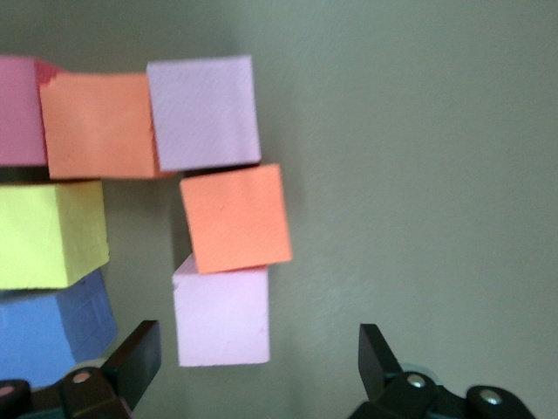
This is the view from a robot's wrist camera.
Input: Imagine showing someone this image flipped left-to-right; which object would they see farther left, the pink block at pixel (220, 307) or the yellow block at pixel (53, 227)?
Output: The pink block
Input: Suppose this photo were printed on window glass so it reads correctly from indoors. Seen from indoors, is the yellow block at pixel (53, 227) to the left or right of the pink block at pixel (220, 307)?
Output: Left
Input: Rotate this image 180 degrees: would the orange block at pixel (235, 209) then appear higher than the pink block at pixel (220, 307)?
Output: No
Input: A scanner reads this picture one horizontal line at a time, beginning with the top line. Which of the orange block at pixel (235, 209) or the pink block at pixel (220, 307) does it reach first?
Output: The orange block
